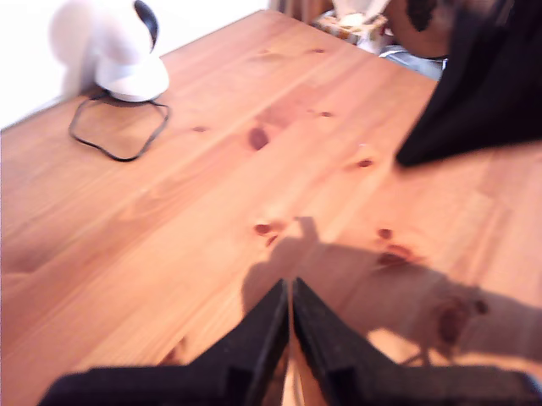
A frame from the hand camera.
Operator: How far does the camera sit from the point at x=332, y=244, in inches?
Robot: 14.8 inches
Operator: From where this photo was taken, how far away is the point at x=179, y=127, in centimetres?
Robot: 45.4 centimetres
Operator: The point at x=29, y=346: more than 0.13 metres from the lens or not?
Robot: Yes
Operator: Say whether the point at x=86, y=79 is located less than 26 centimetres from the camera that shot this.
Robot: No
